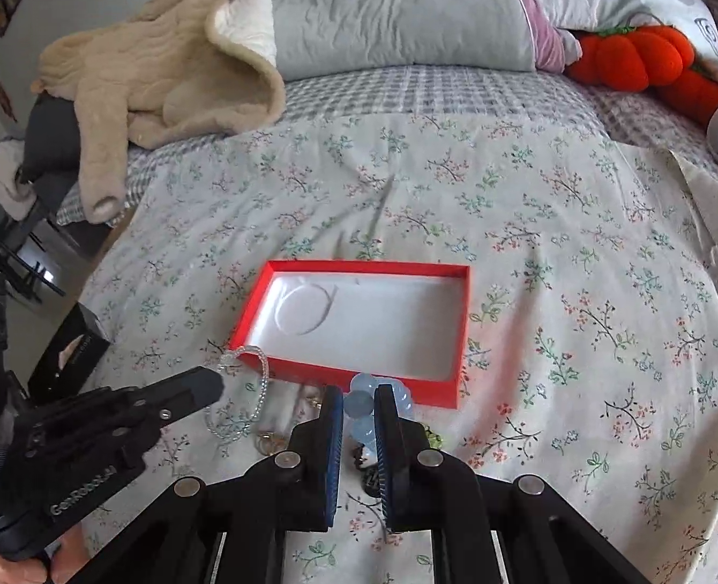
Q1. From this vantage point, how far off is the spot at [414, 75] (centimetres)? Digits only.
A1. 57.6

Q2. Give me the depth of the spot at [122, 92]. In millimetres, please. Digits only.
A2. 694

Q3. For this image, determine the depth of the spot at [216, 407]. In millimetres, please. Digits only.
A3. 287

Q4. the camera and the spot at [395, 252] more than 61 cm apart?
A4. No

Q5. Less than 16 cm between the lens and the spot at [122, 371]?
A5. No

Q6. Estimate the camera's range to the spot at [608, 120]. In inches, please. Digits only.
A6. 16.8

